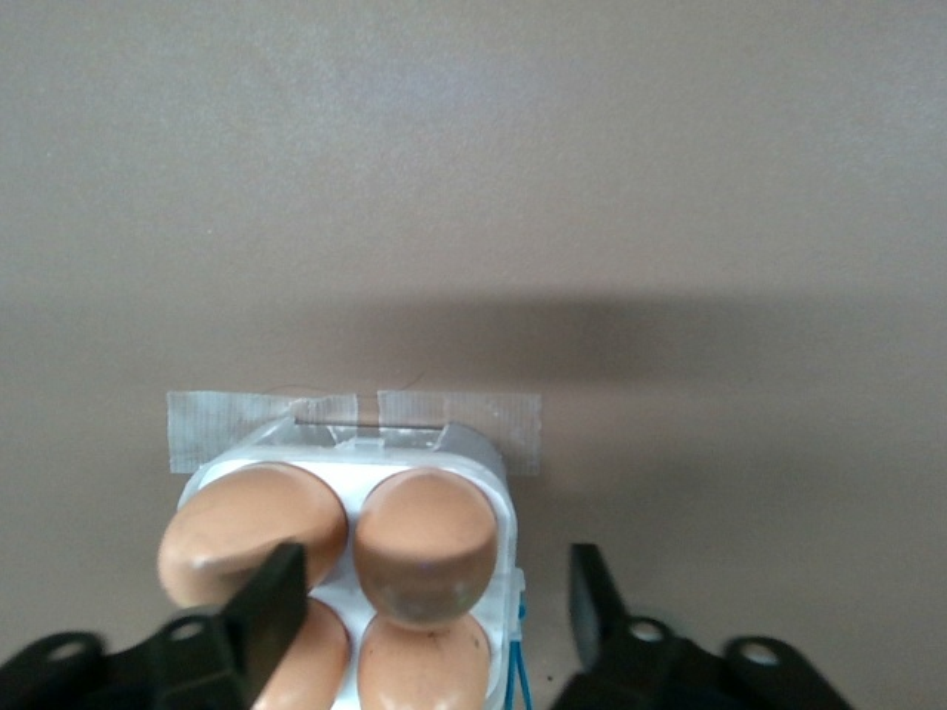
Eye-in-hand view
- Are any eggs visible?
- Yes, brown eggs.
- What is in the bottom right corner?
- A black gripper finger.
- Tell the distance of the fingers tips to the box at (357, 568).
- The straight-line distance between the gripper tips and the box at (357, 568) is 0.9 inches.
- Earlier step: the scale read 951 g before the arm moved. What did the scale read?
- 951 g
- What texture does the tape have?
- The tape has a fine pattern of thin ribbed lines.
